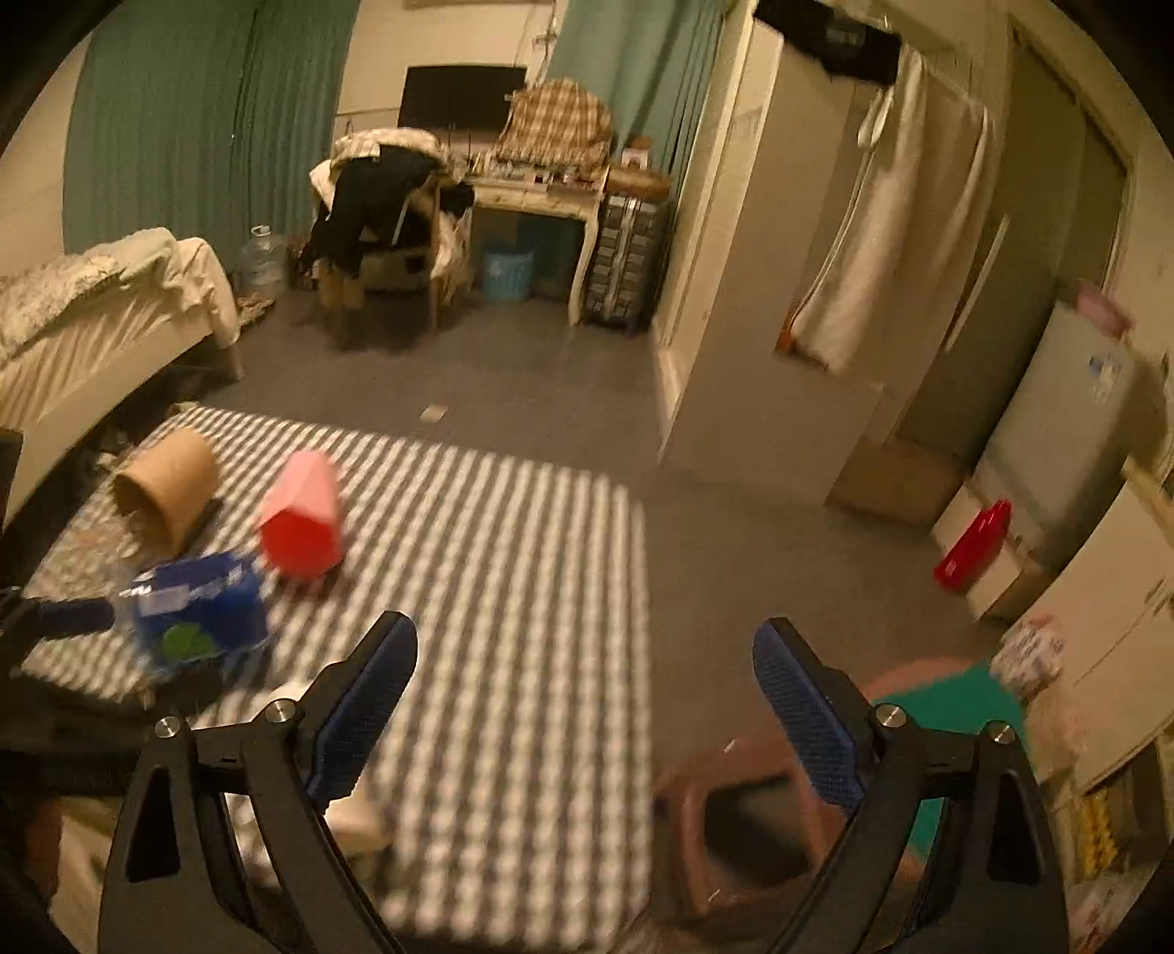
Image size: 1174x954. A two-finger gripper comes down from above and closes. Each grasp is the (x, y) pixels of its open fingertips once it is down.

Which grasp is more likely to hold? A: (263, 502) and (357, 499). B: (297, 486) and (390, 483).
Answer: A

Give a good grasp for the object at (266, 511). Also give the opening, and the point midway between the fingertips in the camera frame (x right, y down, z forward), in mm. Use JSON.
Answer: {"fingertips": [[260, 503], [360, 506]], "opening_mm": 89, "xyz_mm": [-214, 10, 305]}

